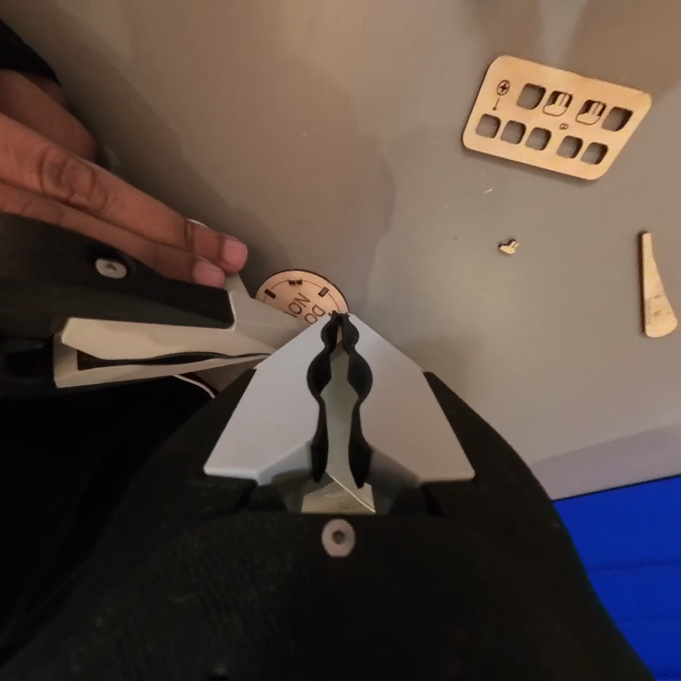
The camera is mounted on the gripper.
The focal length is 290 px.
Give the depth of the point at (34, 339) relative to the camera. In inches, please. No need to be exact.
3 inches
Which is at a greater distance from the camera, the point at (303, 448) or the point at (523, 228)?
the point at (523, 228)
From the point at (131, 373), how far is the point at (45, 555) (inches)? No need to be exact.
5 inches
how far is the point at (523, 228) from the point at (34, 339) in real life
In inches, please. No need to be exact.
7 inches
